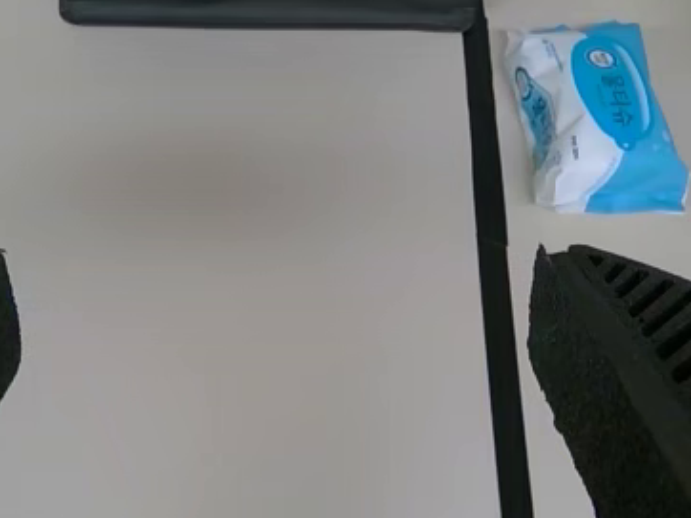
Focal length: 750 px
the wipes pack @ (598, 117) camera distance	44.5 centimetres
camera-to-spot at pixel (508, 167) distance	49.4 centimetres
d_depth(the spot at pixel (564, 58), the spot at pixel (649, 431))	38.6 centimetres
